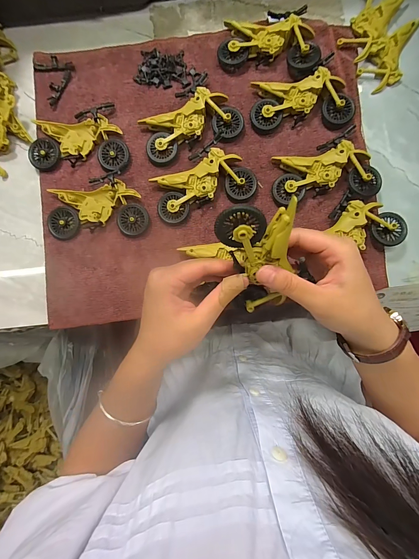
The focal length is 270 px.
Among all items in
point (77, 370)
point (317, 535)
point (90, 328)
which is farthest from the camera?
point (90, 328)

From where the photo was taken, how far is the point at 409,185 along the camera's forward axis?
1.054 feet

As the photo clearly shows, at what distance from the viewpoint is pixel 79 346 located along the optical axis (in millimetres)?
439

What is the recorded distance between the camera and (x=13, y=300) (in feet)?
1.065

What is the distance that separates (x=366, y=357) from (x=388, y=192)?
20.8cm

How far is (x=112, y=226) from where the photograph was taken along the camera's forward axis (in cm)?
31.9

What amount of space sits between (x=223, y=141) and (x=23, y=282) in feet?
0.965

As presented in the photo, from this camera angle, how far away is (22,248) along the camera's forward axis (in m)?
0.327

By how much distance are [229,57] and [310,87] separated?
103mm

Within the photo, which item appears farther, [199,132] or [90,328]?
[90,328]

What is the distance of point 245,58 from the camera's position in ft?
1.051

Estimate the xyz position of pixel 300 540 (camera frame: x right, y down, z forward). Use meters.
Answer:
(0.052, 0.150, 0.154)

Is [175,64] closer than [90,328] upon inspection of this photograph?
Yes

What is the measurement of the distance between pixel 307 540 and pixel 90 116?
42.8cm

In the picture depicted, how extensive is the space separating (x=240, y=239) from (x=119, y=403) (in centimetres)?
18.6

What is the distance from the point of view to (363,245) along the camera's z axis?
0.966 ft

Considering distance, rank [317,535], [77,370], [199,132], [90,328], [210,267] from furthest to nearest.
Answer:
[90,328] → [77,370] → [199,132] → [210,267] → [317,535]

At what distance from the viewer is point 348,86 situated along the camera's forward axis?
1.058 ft

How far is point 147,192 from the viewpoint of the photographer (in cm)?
32.3

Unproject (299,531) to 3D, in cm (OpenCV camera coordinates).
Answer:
(5.3, 14.9, 15.9)

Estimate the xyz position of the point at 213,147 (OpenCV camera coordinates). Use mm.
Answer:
(4, -150, 306)

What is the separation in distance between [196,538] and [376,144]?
16.32 inches
